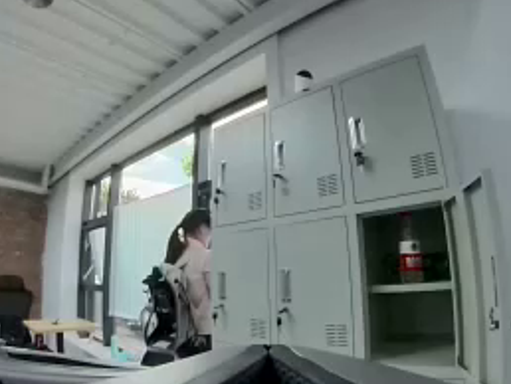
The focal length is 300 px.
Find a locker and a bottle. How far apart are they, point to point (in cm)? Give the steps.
Locker: pixel (395, 147), depth ~ 80.0 cm
Bottle: pixel (408, 250), depth ~ 81.3 cm
Difference across the image ~ 29.9 cm
Depth difference = 81.3 - 80.0 = 1.3 cm
Straight-line distance = sqrt(difference across the image**2 + depth difference**2) = sqrt(29.9**2 + 1.3**2) = 29.9 cm
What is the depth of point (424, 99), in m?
0.769
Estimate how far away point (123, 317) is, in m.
2.600
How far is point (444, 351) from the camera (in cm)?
73.2
